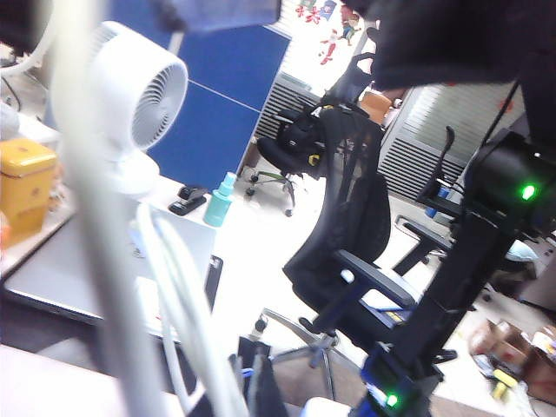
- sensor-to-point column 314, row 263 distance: 127.5 cm
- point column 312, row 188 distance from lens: 335.6 cm
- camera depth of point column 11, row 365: 40.9 cm
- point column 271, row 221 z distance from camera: 275.5 cm
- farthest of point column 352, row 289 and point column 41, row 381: Point column 352, row 289
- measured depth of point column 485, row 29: 12.5 cm
